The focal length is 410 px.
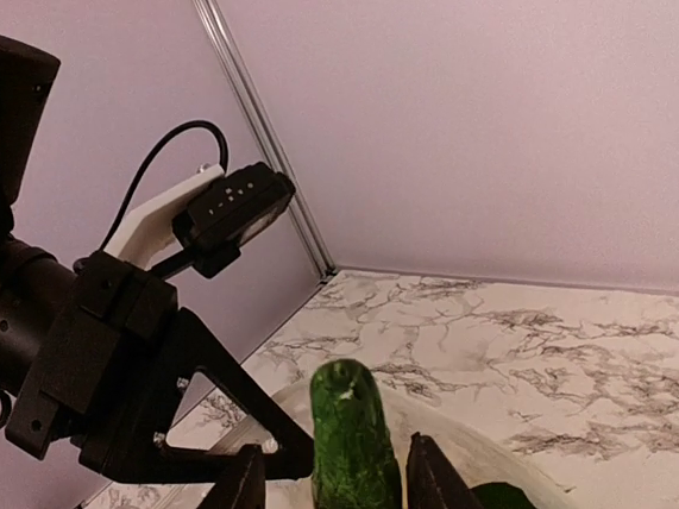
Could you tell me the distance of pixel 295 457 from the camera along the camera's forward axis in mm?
147

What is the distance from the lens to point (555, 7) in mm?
343

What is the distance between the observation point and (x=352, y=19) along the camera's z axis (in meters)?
0.51

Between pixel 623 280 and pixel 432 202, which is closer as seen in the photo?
pixel 623 280

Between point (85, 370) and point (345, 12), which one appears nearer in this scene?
point (85, 370)

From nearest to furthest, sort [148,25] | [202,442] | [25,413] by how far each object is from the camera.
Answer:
[25,413], [202,442], [148,25]

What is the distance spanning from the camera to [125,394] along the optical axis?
0.12m

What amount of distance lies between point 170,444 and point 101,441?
1.616ft

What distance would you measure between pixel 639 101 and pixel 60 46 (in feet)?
2.55

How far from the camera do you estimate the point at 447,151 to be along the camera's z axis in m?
0.54

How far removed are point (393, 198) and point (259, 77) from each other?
1.068 ft

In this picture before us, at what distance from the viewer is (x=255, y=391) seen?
146 millimetres

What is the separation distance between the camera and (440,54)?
466mm

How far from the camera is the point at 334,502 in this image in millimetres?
78

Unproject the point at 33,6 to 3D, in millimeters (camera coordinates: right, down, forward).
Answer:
(-467, -384, 427)

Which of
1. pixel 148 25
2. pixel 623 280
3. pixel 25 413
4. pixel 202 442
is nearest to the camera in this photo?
pixel 25 413

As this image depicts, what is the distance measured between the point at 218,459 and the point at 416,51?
507 mm

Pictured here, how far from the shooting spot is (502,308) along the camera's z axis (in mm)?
518

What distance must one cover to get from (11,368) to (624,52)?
528 millimetres

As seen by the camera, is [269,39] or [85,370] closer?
[85,370]

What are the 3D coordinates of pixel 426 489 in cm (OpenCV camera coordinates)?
(1.9, 5.1, 7.8)

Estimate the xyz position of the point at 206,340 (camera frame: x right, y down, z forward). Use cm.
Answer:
(-4.7, 3.0, 13.7)

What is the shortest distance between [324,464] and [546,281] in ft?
1.81
